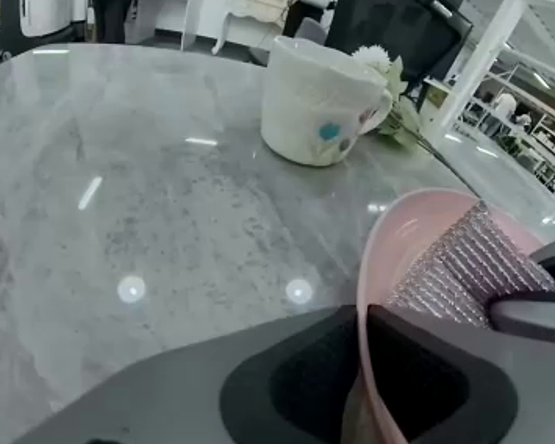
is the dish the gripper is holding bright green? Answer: no, the dish is pink.
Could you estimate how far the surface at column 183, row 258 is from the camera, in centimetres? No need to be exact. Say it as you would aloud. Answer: thirteen centimetres
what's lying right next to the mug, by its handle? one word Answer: flower
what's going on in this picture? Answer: a gripper is holding the rim of a pink dish with a silvery ridged pad over it, on a shiny grey table with a mug and a white flower nearby.
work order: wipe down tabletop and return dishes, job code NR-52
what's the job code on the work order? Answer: the job code is NR-52.
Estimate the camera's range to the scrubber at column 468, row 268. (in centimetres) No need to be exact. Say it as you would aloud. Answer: ten centimetres
